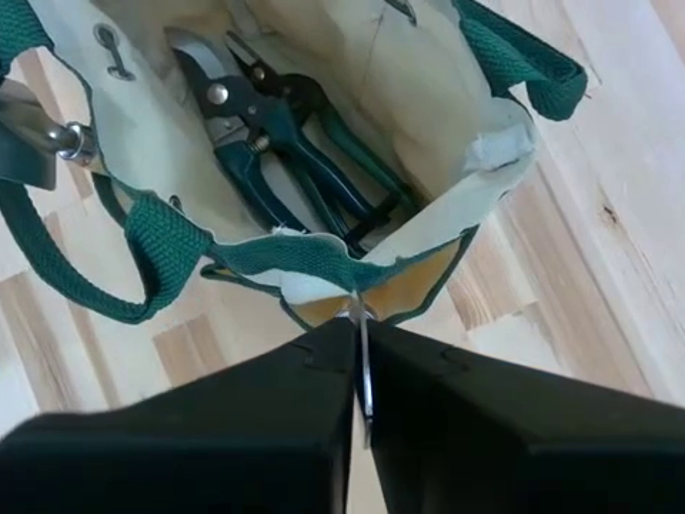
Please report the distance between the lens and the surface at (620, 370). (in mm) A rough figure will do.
269
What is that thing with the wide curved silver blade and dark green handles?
It is a pair of pruning shears.
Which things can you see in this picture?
I can see a cream bag with green straps, two pairs of hand pruners inside it, part of a metal tool at the left, a wooden surface and the black gripper jaws.
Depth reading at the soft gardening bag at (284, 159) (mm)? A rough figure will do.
263
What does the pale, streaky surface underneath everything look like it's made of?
Light-coloured wood
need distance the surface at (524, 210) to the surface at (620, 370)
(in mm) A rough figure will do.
103
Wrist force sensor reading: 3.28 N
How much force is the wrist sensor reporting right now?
3.28 N
